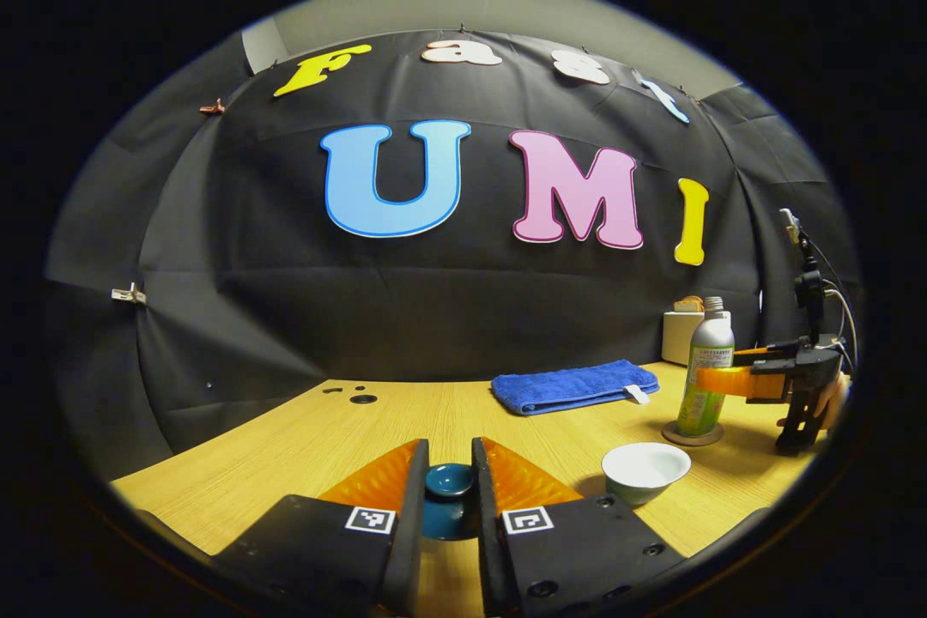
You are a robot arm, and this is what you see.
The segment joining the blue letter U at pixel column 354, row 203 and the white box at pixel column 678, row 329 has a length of 36 in.
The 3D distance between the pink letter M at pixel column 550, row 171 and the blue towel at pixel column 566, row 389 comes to 21 in.
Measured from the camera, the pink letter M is 21 in away.
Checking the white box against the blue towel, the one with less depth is the blue towel.
